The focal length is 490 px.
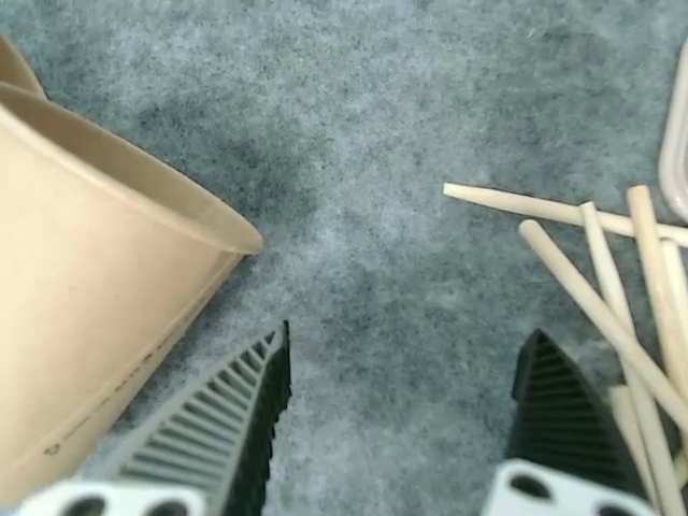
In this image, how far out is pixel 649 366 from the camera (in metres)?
0.130

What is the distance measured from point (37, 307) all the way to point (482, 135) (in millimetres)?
133

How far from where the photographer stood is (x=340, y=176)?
0.163 metres

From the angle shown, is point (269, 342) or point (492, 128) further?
point (492, 128)

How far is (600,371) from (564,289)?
0.99 inches

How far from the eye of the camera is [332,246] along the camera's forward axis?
159 mm

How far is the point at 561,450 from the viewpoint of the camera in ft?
0.270

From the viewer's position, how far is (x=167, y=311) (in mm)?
105

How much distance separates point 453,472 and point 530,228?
75mm

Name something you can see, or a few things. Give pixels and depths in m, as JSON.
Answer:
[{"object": "cup", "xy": [97, 311], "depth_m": 0.095}]

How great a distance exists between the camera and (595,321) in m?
0.138

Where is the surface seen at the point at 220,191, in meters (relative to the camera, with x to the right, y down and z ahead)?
(-0.039, -0.022, 0.167)

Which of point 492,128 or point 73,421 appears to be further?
point 492,128

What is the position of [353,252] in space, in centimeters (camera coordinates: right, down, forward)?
(0.6, -0.1, 15.7)

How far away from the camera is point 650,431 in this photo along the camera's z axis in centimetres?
13.1

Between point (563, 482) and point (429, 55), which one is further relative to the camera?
point (429, 55)

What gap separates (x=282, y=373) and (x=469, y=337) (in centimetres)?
6.4

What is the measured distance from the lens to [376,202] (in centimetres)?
16.0
